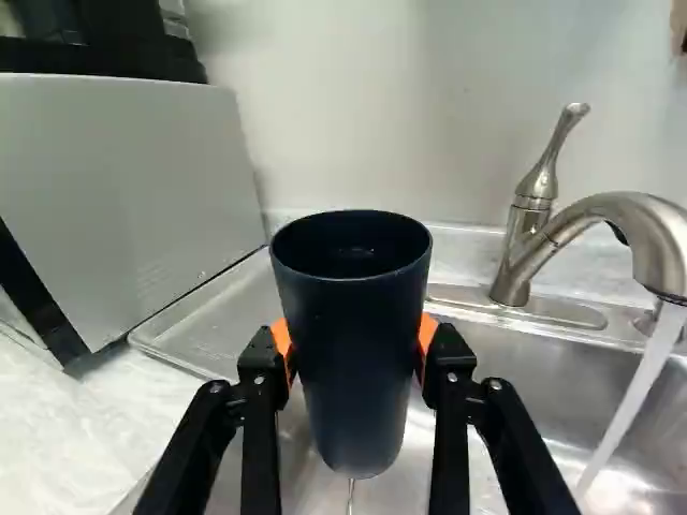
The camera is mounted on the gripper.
Operator: How far from the camera would you say the sink near (537, 396) is? Answer in inches. Leave out the unit.
Robot: 12.3
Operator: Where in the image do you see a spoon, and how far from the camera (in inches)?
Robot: Spoon not found.
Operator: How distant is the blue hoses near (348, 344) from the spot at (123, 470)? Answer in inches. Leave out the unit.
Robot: Blue hoses not visible.
